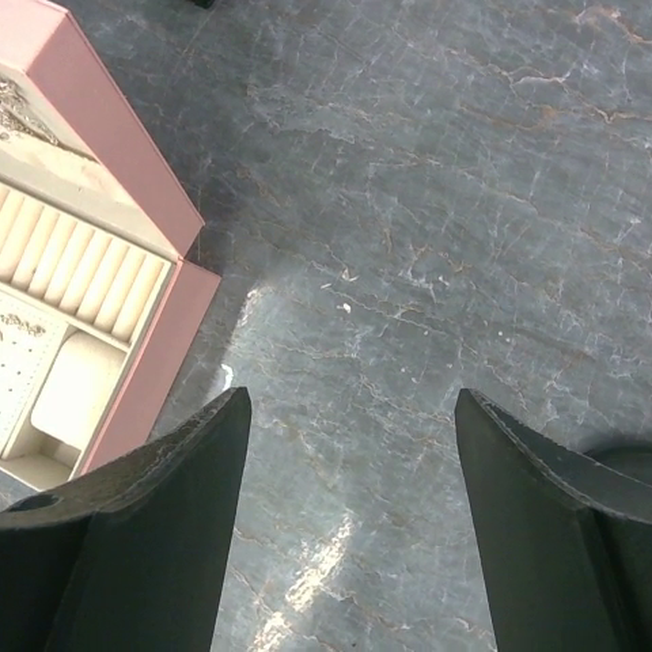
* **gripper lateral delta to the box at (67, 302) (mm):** left by 191
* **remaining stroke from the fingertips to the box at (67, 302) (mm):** 161
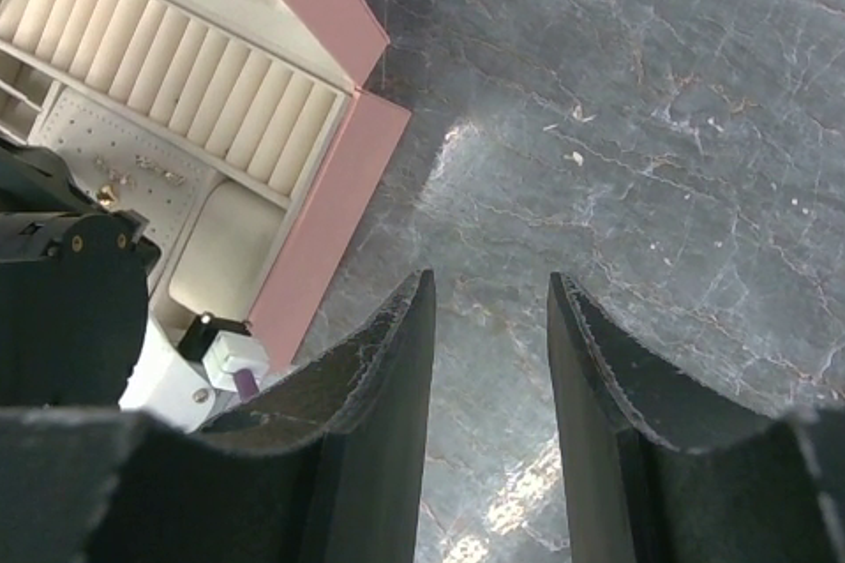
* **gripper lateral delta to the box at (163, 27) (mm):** left by 174
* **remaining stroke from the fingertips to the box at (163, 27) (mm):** 221
